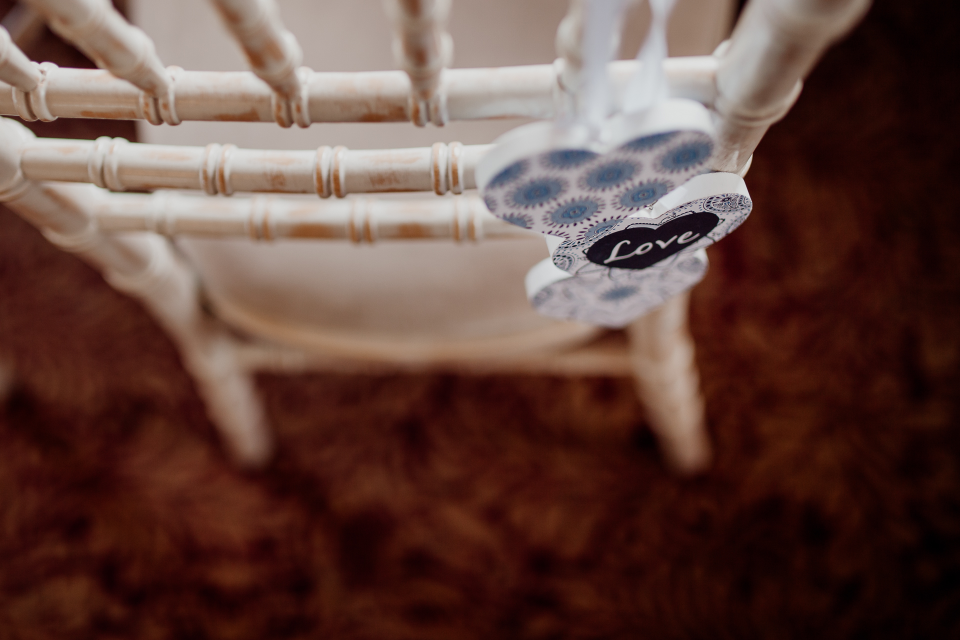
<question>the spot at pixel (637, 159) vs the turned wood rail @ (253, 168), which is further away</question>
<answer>The turned wood rail @ (253, 168)</answer>
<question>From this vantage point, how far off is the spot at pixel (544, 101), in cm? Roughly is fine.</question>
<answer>40 centimetres</answer>
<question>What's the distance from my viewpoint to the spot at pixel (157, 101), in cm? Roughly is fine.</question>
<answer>42 centimetres</answer>
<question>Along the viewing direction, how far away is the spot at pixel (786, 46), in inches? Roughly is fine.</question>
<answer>14 inches</answer>
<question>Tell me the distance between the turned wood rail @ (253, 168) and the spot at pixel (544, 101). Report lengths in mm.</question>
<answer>146 millimetres</answer>
